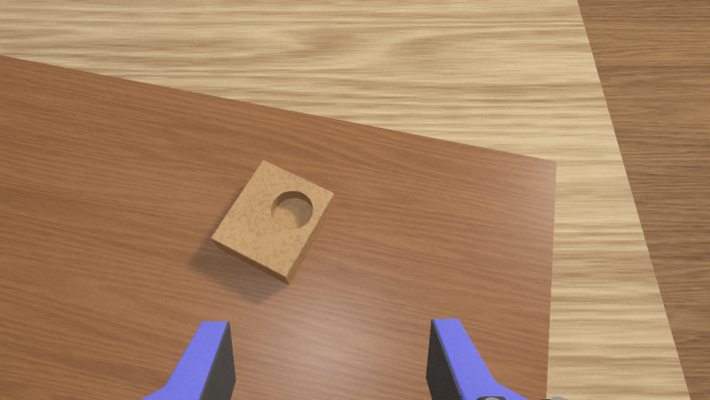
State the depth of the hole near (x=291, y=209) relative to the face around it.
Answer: 12 mm
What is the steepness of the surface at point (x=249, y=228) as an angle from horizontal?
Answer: 0°
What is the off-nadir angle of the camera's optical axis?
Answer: 25°
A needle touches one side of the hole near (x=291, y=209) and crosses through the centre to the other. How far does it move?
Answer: 28 mm
